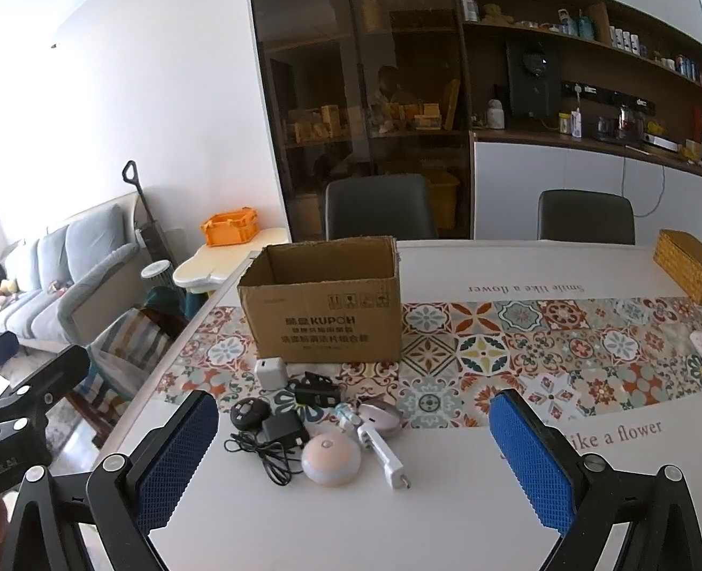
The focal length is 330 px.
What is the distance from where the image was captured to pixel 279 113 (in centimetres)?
132.9

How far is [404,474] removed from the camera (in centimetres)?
34.2

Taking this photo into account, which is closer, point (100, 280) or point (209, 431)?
point (209, 431)

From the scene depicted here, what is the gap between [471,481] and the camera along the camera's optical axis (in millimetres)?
317

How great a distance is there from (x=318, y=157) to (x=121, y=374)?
4.033 ft

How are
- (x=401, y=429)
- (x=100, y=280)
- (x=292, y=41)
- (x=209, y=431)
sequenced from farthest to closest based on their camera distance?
(x=100, y=280) > (x=292, y=41) > (x=401, y=429) > (x=209, y=431)

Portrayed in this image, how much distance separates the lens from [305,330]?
48.3cm

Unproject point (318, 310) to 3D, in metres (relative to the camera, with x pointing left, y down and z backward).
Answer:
(0.045, 0.036, -0.462)

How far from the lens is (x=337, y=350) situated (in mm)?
499

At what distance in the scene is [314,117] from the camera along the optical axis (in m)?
1.338

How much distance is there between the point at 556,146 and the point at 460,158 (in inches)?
18.08

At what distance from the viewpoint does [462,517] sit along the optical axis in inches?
11.03

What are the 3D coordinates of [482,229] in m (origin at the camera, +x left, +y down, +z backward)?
(-0.550, -0.237, -1.291)

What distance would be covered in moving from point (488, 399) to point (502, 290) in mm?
301

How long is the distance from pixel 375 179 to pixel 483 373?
88.7cm

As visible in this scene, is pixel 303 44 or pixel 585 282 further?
pixel 303 44

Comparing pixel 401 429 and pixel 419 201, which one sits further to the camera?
pixel 419 201

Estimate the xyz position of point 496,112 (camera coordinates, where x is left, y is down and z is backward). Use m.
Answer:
(-0.651, -0.783, -1.236)

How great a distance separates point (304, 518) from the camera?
30.3 centimetres

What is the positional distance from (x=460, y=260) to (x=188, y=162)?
1.800m

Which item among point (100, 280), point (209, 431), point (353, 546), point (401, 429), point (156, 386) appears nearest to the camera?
point (209, 431)

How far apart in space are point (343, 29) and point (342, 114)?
0.399m

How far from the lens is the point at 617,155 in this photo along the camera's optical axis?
0.977m
